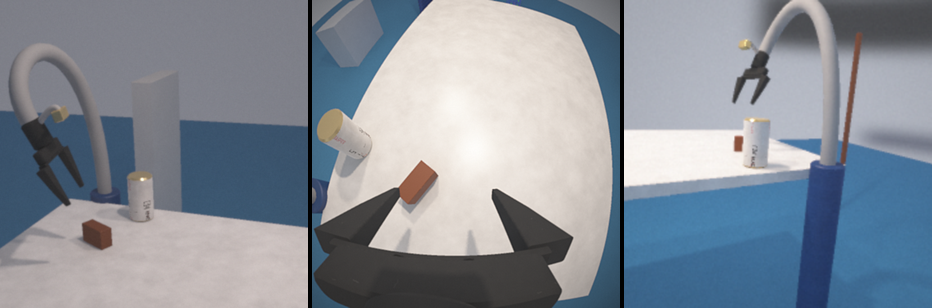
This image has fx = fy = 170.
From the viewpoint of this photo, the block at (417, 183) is 269 mm away.
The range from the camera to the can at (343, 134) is 231 mm.
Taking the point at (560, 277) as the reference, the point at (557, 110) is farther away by 115 mm.
